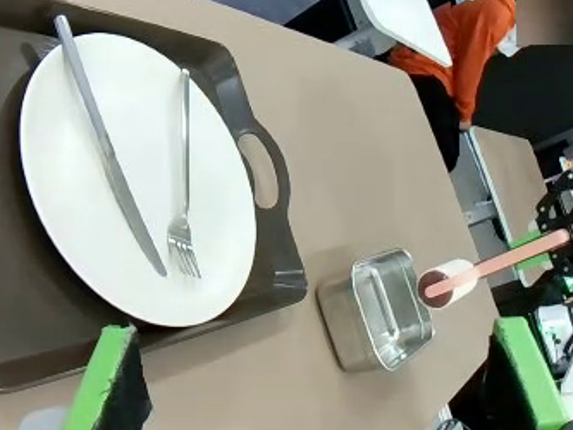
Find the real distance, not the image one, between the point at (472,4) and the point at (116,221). 1808 millimeters
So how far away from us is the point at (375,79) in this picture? 1100 millimeters
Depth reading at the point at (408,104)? 1203 millimeters
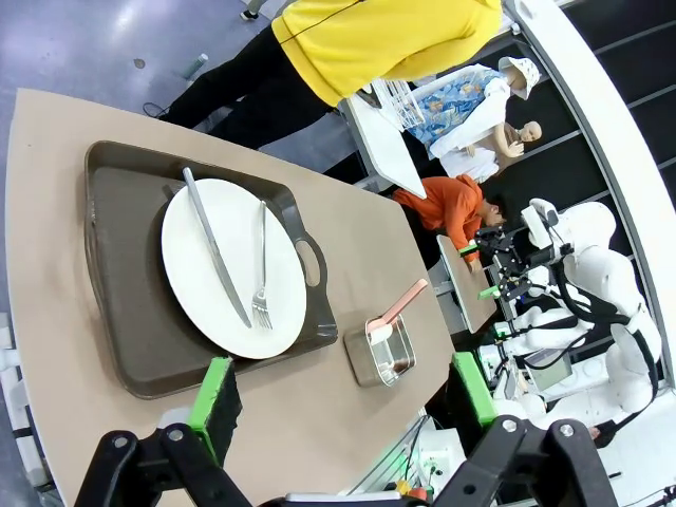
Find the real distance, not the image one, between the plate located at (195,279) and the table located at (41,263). 187 millimeters
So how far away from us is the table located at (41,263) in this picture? 287 millimeters
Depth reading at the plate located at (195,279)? 436 millimeters
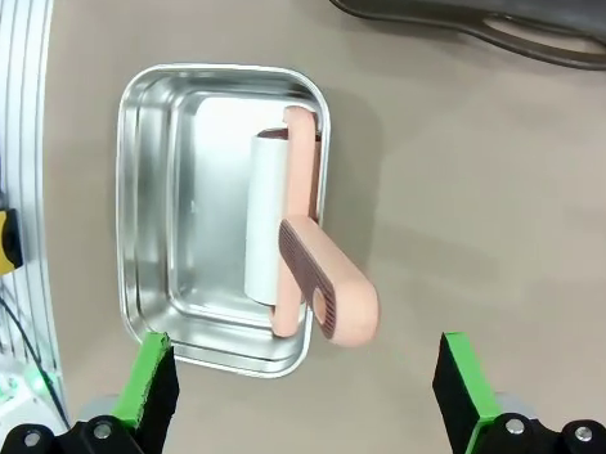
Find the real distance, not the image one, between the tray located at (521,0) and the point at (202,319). 308 millimeters
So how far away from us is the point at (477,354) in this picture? 306 millimeters
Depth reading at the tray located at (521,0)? 247 millimeters
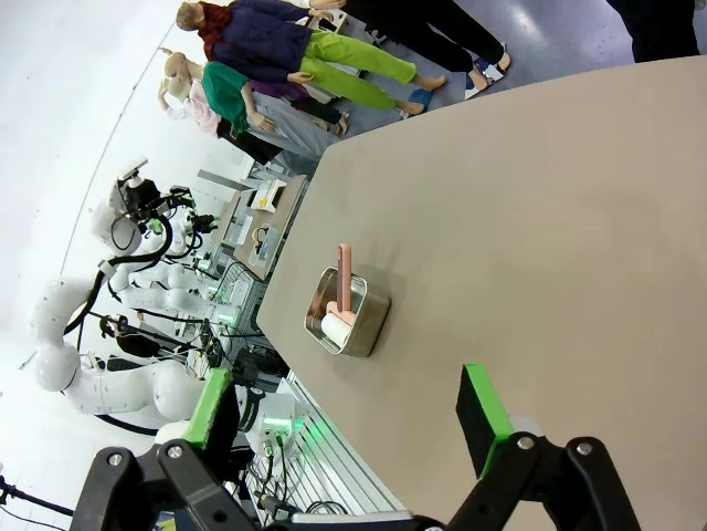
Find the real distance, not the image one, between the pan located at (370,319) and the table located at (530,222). 274 millimeters
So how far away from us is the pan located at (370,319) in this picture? 596 millimeters
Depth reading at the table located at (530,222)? 435 millimeters
